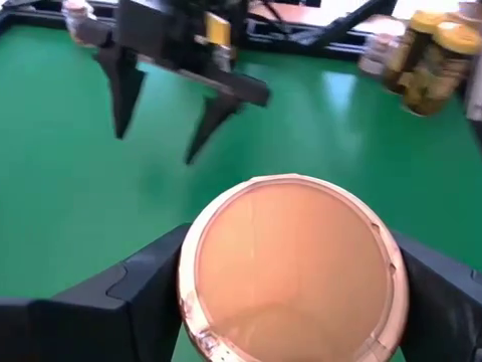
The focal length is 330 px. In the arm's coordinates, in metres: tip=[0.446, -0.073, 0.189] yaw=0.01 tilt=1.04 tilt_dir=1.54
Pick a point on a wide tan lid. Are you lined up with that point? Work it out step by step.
Wide tan lid: at (290, 266)
Going straight down, the gripper lands at: (283, 241)
Gap right in the image ≈ 0.000 m
Gap up in the image ≈ -0.017 m
Image right, in the arm's axes = (cos(yaw), sin(yaw)) = (cos(0.01), sin(0.01)) = (1.000, 0.010)
Image up, in the arm's axes = (-sin(yaw), cos(yaw)) = (-0.010, 1.000)
Move = gap right · image right + gap up · image up = 0.000 · (1.000, 0.010) + (-0.017) · (-0.010, 1.000) = (0.000, -0.017) m
Target = tip + move = (0.446, -0.073) + (0.000, -0.017) = (0.446, -0.090) m
Length of the move = √(0.000² + (-0.017)²) = 0.017 m
Lined up (within 0.02 m)? 0.017 < 0.02, so yes
